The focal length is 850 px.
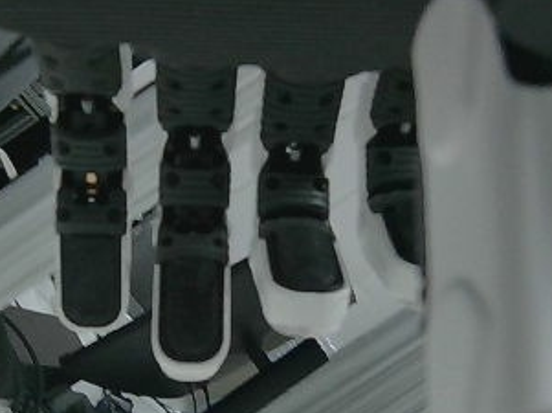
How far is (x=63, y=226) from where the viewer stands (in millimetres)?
207

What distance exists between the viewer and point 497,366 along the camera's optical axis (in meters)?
0.07

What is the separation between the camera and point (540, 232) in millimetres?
75

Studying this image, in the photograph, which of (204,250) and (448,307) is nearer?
(448,307)

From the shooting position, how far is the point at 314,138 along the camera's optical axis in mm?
205

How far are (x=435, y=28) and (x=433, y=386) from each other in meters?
0.04

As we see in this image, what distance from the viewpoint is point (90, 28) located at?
0.09m

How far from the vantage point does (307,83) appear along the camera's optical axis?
0.19 m

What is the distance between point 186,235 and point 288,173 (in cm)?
2.9

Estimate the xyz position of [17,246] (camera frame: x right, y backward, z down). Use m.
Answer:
(-0.175, -0.561, 0.027)

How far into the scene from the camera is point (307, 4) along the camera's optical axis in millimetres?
92

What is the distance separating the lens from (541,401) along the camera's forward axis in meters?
0.07

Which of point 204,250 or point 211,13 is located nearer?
point 211,13

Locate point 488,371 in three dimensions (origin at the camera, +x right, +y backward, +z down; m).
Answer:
(0.018, -0.074, 0.014)

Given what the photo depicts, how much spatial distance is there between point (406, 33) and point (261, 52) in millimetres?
16

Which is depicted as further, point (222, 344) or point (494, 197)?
point (222, 344)

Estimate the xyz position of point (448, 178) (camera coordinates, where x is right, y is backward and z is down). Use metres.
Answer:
(0.016, -0.081, -0.002)

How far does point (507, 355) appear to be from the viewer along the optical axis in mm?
73

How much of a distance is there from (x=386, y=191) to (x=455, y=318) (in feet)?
0.34
